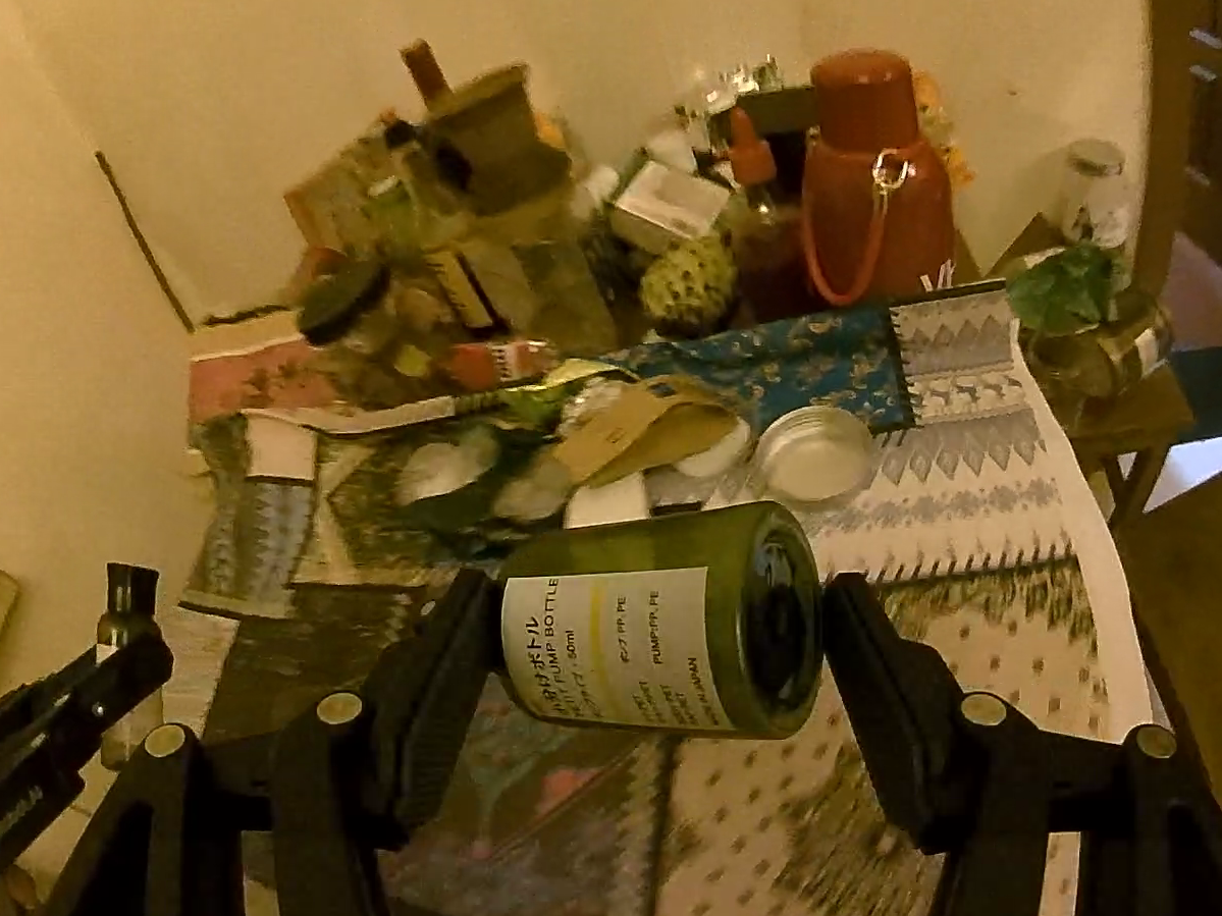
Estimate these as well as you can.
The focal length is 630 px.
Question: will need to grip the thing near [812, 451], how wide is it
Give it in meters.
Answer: Looks like 0.079 m.

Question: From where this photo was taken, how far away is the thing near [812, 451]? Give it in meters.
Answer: 0.386 m.

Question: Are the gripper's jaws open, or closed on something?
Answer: Closed on a green bottle

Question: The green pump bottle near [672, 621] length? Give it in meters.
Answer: That's around 0.057 m.

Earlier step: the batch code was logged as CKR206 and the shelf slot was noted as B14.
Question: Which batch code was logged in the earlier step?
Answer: The batch code logged was CKR206.

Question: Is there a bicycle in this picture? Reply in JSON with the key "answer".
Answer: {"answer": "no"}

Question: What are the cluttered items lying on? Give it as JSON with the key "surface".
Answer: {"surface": "a surface covered with patterned cloth or paper"}

